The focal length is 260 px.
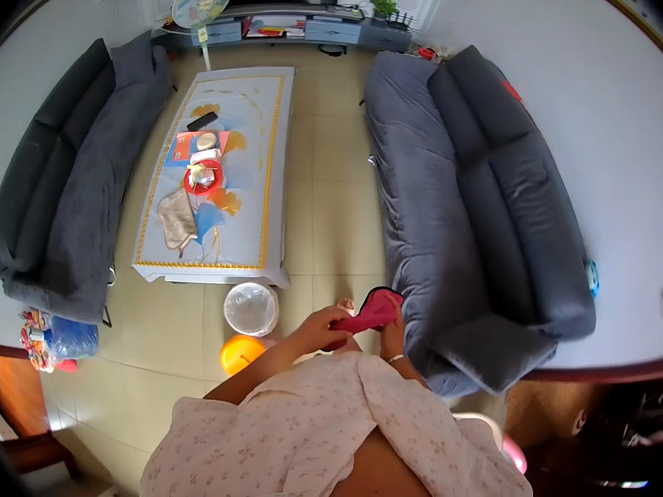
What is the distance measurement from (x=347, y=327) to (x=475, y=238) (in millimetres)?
898

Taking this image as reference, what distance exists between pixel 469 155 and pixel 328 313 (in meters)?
1.20

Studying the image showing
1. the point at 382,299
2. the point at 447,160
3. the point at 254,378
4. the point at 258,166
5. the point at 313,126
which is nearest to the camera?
the point at 254,378

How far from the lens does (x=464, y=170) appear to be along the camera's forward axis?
3.953ft

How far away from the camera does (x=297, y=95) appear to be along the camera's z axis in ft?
5.90

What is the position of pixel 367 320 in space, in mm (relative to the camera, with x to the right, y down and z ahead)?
(72, 147, 505)

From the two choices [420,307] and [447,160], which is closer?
[420,307]

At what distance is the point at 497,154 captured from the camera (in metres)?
1.03

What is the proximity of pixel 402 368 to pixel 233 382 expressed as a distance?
1.043ft

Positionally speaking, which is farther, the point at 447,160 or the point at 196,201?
the point at 447,160

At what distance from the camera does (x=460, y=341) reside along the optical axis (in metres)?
0.86

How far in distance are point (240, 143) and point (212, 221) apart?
0.42m

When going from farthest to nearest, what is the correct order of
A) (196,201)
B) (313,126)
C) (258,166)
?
1. (313,126)
2. (258,166)
3. (196,201)

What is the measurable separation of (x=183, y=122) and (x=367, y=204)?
3.998ft

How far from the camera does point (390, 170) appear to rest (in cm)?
130.6

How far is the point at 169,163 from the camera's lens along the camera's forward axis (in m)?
1.00

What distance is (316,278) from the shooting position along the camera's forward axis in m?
1.39

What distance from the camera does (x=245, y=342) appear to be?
1.04 m

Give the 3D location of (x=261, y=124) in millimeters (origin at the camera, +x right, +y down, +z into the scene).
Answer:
(-350, -614, 1133)

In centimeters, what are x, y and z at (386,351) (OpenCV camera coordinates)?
(10.9, 20.6, 47.6)

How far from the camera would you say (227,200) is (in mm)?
980

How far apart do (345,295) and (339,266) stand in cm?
16.7

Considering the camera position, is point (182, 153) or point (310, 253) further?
point (310, 253)
